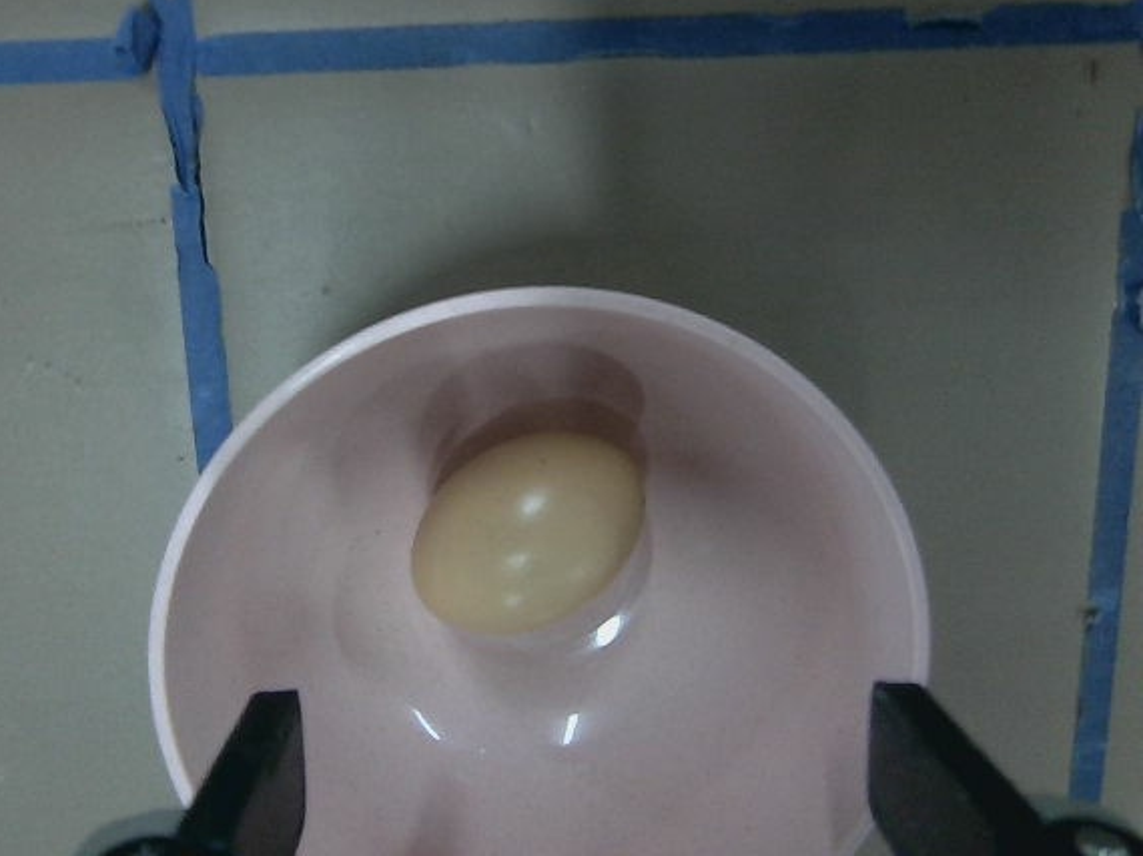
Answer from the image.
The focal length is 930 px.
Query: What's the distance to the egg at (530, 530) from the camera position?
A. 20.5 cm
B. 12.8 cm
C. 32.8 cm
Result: A
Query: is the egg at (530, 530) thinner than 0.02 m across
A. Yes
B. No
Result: B
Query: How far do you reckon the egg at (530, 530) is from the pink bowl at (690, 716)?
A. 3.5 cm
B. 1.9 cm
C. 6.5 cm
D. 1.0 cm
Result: C
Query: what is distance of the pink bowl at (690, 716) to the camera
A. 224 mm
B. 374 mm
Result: A
